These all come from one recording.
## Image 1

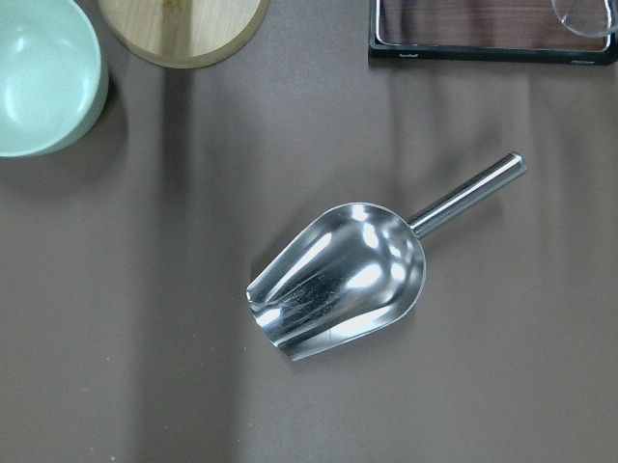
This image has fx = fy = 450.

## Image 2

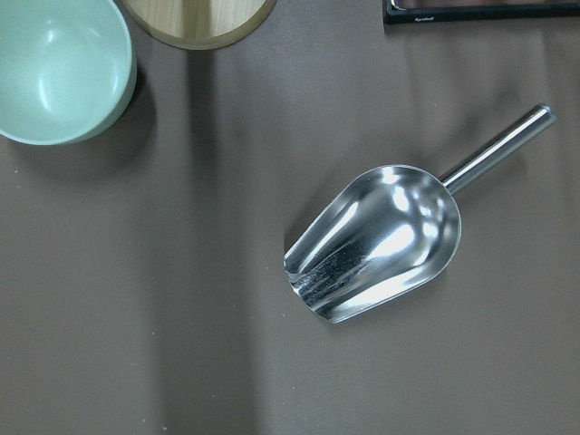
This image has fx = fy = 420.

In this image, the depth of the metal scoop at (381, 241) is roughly 34.2 cm.
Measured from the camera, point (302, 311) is 36.2 cm away.
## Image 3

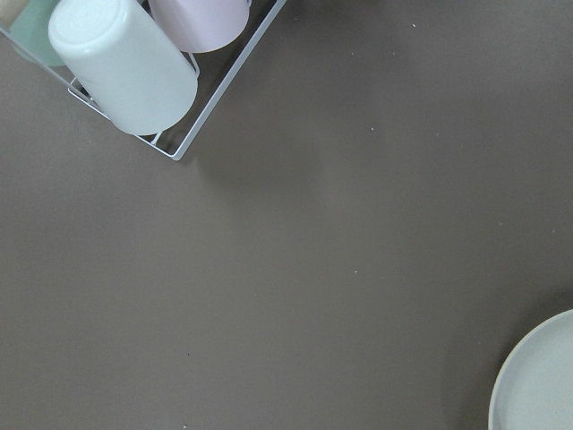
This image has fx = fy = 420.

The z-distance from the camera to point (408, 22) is 40.1 cm.
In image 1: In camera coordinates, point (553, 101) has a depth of 37.9 cm.
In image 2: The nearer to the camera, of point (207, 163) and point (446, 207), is point (446, 207).
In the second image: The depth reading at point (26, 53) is 35.5 cm.
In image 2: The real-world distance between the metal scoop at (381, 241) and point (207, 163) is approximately 16.3 cm.
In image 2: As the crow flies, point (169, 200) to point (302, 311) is 15.1 cm.
